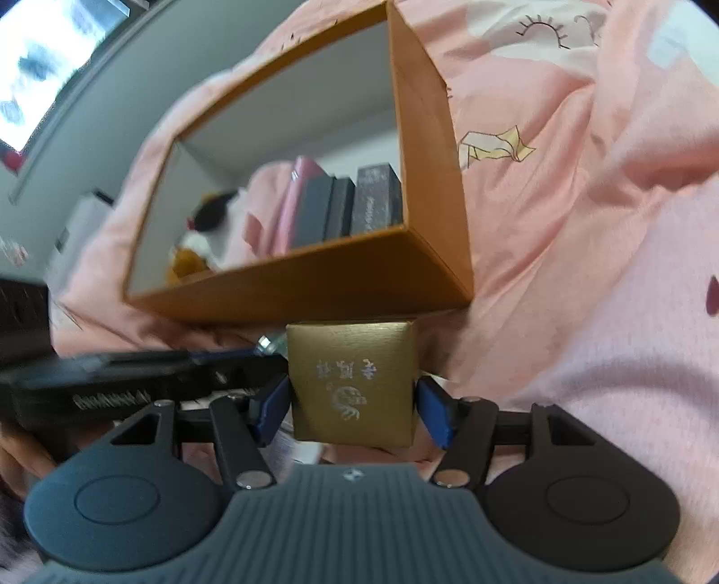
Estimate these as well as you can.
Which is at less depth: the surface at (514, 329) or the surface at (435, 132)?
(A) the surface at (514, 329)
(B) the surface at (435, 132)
A
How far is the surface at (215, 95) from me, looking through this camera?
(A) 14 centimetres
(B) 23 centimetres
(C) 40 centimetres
C
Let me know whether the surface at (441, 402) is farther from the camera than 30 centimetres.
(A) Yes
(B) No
B
